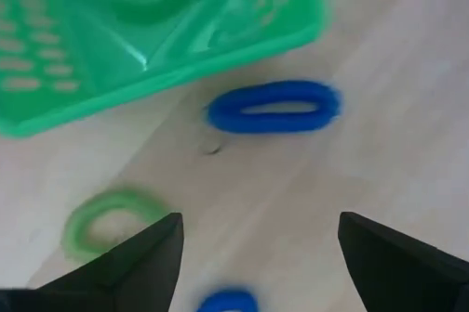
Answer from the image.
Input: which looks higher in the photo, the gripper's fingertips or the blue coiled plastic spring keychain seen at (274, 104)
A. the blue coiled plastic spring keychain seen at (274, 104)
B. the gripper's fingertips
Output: A
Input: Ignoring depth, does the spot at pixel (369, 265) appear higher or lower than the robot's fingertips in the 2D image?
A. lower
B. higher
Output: A
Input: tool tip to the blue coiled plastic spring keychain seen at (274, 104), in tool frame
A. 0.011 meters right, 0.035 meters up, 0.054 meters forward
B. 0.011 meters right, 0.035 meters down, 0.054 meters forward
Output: A
